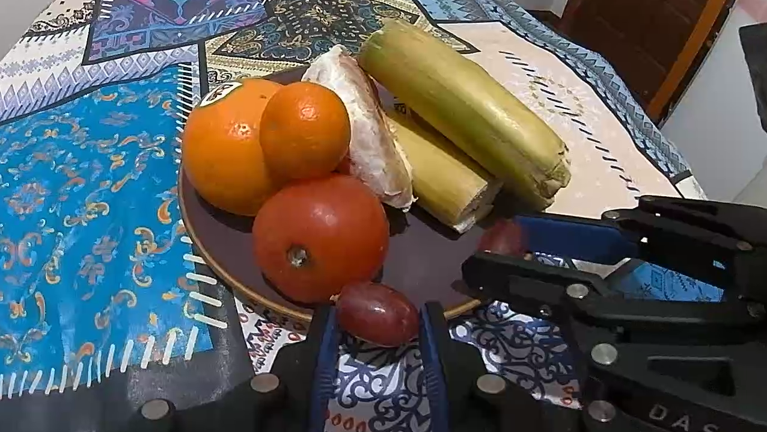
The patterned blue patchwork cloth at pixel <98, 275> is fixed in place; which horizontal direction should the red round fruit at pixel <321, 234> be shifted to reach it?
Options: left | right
left
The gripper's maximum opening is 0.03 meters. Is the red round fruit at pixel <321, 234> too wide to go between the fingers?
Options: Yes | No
Yes
